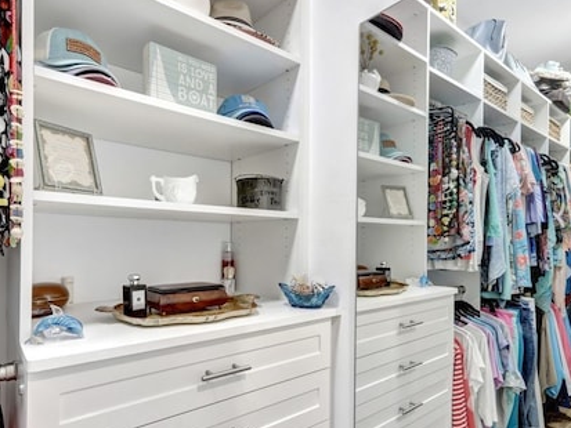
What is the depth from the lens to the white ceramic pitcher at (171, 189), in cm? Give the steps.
Opposite edges: (151, 189), (197, 189)
Physical size across the view ≈ 15.3 cm
Size in pixels = 197 − 151 = 46 px
Focal length ≈ 370 px
Depth = focal length × physical size / size in pixels = 370 × 15.3 / 46 = 123.1 cm
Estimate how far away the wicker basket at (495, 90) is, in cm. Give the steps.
Opposite edges: (484, 75), (505, 110)
Physical size across the view ≈ 11.6 cm
Size in pixels = √((505 − 484)² + (110 − 75)²) = 41 px
Depth = focal length × physical size / size in pixels = 370 × 11.6 / 41 = 104.7 cm
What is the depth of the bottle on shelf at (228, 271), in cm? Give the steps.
Opposite edges: (228, 241), (228, 295)
Physical size across the view ≈ 23.7 cm
Size in pixels = 295 − 241 = 54 px
Depth = focal length × physical size / size in pixels = 370 × 23.7 / 54 = 162.4 cm
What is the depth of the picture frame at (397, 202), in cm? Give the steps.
Opposite edges: (397, 185), (397, 218)
Physical size across the view ≈ 11.1 cm
Size in pixels = 218 − 185 = 33 px
Depth = focal length × physical size / size in pixels = 370 × 11.1 / 33 = 124.5 cm
